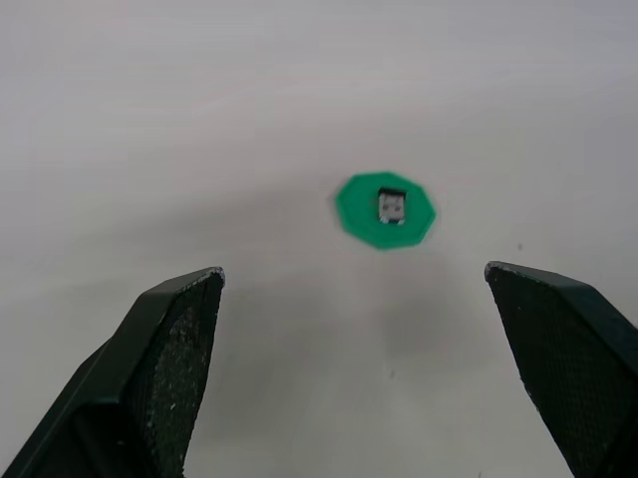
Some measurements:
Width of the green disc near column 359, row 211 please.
Roughly 49 mm
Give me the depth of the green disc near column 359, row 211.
Roughly 197 mm
